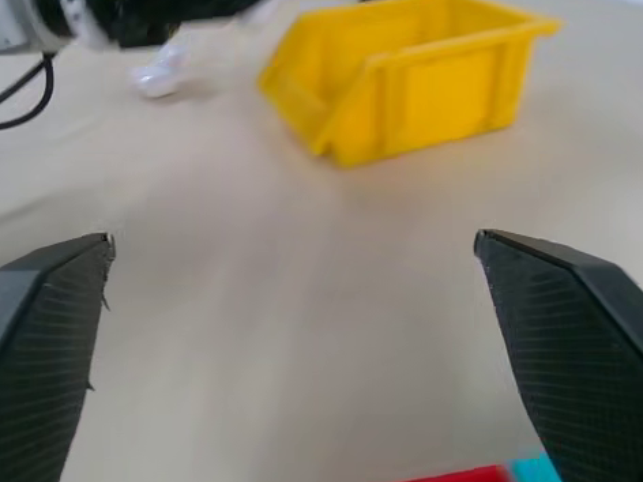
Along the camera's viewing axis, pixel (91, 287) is 87 mm out.
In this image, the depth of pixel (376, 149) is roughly 371 mm.
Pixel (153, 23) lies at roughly 279 mm from the camera.
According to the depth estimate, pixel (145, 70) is 468 mm from the camera.
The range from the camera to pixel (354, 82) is 331 mm.
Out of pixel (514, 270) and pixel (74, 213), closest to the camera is pixel (514, 270).
